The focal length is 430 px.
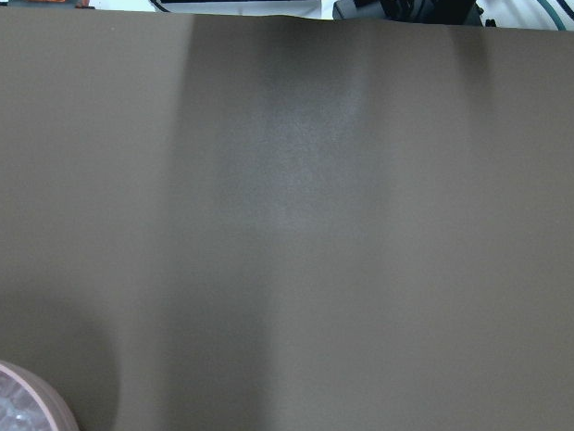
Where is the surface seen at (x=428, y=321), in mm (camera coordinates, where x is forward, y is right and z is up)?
(403, 133, -99)

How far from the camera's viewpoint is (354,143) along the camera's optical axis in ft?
1.463

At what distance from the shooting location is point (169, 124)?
451mm

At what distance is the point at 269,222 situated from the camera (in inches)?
16.76

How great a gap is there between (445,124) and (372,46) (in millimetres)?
118

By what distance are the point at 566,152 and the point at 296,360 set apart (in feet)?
1.140

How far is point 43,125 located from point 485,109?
469 millimetres

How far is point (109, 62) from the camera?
470 millimetres

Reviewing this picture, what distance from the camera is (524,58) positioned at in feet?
1.539

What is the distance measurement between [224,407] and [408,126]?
1.083ft

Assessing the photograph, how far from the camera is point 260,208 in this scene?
1.408ft

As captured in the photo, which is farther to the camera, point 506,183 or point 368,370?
point 506,183

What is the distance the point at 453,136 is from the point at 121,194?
346 millimetres

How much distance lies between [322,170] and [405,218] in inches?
3.80

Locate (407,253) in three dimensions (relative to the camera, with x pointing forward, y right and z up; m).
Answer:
(0.418, 0.118, -0.037)

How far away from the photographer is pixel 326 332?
1.315 feet

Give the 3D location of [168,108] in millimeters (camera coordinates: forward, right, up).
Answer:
(456, -126, 113)

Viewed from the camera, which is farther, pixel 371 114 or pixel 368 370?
pixel 371 114

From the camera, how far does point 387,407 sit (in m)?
0.385

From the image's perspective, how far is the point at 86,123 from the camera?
1.483 feet
